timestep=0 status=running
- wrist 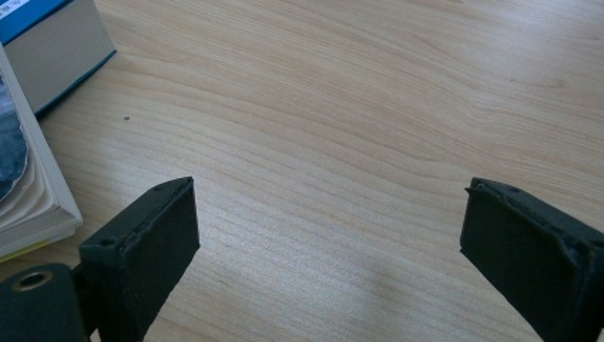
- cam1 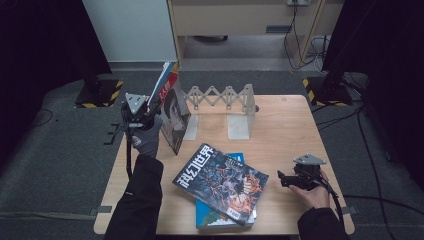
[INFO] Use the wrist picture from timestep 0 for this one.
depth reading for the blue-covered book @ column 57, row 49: 0.151 m
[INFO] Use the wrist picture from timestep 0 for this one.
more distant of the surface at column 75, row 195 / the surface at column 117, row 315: the surface at column 75, row 195
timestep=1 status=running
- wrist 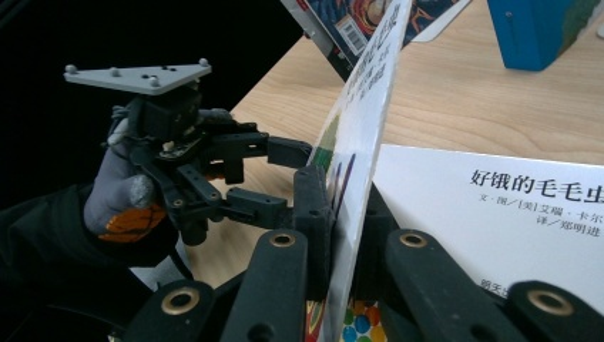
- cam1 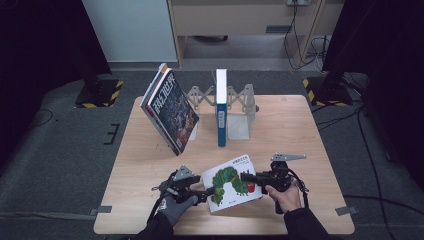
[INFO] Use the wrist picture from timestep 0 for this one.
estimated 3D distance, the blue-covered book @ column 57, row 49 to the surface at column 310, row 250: 0.156 m
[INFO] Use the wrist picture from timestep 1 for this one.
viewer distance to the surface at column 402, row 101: 0.287 m
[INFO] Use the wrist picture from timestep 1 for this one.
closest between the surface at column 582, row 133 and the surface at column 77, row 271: the surface at column 582, row 133
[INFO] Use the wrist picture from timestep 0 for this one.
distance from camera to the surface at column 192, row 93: 0.174 m
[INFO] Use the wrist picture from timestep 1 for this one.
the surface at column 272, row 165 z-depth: 0.355 m
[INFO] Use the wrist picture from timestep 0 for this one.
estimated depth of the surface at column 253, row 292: 0.124 m
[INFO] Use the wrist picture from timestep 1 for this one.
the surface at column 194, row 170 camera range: 0.214 m
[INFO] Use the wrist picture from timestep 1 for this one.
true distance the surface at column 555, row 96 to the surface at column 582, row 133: 0.035 m
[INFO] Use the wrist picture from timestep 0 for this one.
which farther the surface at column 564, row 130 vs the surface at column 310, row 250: the surface at column 564, row 130
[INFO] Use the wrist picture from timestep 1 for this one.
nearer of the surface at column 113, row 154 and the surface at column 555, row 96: the surface at column 555, row 96
